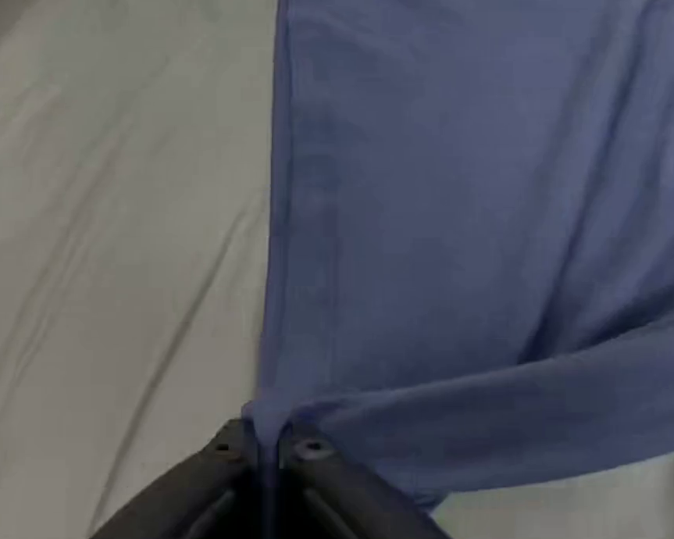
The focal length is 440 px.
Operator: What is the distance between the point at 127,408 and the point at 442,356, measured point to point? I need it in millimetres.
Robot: 122 millimetres
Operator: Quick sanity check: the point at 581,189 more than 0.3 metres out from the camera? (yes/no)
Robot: No
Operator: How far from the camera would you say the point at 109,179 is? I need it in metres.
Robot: 0.215 metres
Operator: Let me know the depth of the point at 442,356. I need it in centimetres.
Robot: 15.8 centimetres
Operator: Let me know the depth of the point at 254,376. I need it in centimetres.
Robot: 16.3 centimetres
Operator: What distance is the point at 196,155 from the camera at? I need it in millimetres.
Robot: 218 millimetres
